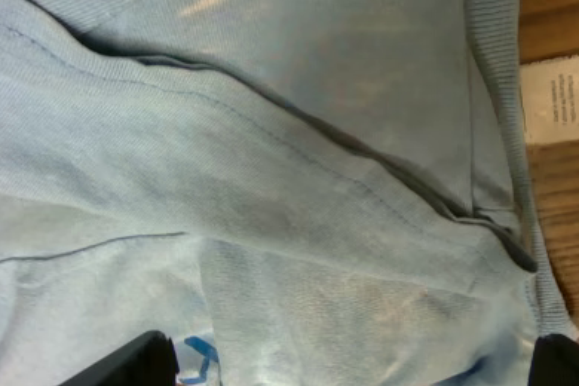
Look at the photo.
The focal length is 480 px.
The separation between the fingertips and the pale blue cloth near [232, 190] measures 8.7 cm.
